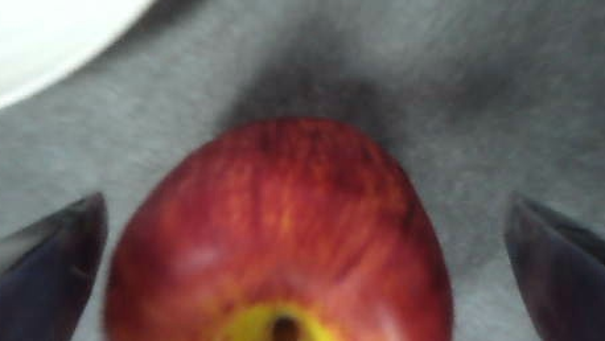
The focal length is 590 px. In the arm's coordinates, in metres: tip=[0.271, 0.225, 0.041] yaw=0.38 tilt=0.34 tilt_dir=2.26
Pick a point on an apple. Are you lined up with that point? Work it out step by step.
Apple: pixel (284, 250)
Where the gripper would land: (307, 208)
Offset right in the picture ≈ -0.001 m
Offset up in the picture ≈ 0.001 m
Picture right, in the arm's axes = (cos(yaw), sin(yaw)) = (cos(0.38), sin(0.38)) = (0.929, 0.371)
Picture up, in the arm's axes = (-sin(yaw), cos(yaw)) = (-0.371, 0.929)
Move = offset right × picture right + offset up × picture up = -0.001 × (0.929, 0.371) + 0.001 × (-0.371, 0.929) = (-0.001, 0.001) m
Goal = tip + move = (0.271, 0.225) + (-0.001, 0.001) = (0.270, 0.226) m
Distance to move = √((-0.001)² + 0.001²) = 0.001 m
Lined up (within 0.02 m)? 0.001 < 0.02, so yes
